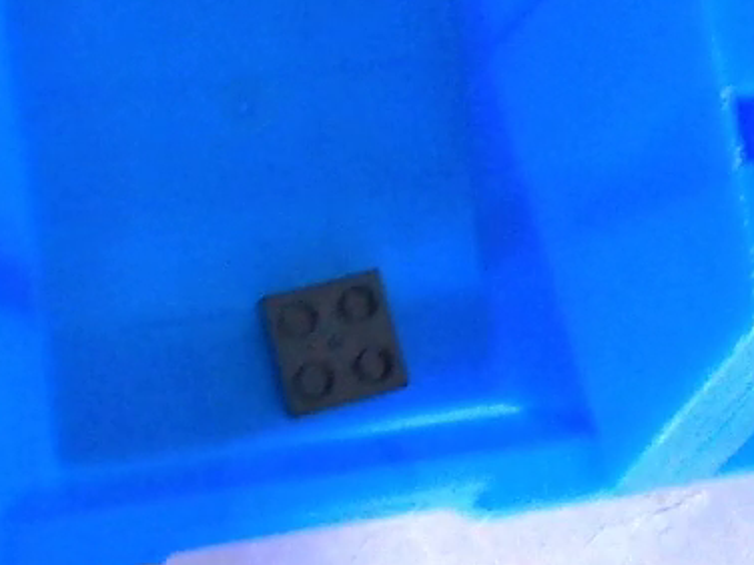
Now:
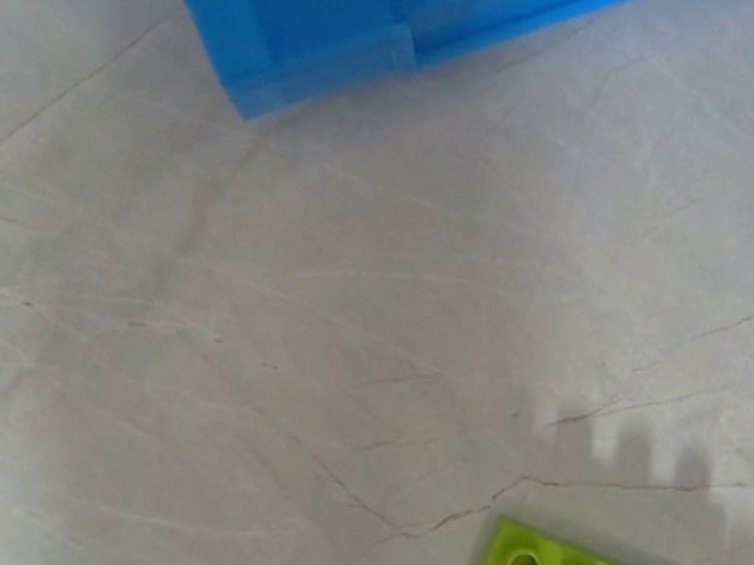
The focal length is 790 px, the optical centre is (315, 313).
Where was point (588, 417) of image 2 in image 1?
out of view
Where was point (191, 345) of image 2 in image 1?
out of view
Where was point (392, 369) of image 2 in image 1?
out of view
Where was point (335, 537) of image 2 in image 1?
out of view
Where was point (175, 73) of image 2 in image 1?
out of view
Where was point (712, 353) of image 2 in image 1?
out of view
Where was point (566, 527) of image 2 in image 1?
out of view
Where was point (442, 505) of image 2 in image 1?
out of view
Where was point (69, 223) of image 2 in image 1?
out of view
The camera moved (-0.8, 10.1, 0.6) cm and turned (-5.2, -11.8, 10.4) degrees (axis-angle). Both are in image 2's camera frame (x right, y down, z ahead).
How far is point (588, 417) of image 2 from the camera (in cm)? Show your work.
Match in image 1: out of view, so can't triangulate
Estimated depth ≈ 21.4 cm
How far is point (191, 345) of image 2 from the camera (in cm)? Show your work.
Match in image 1: out of view, so can't triangulate
Estimated depth ≈ 22.1 cm
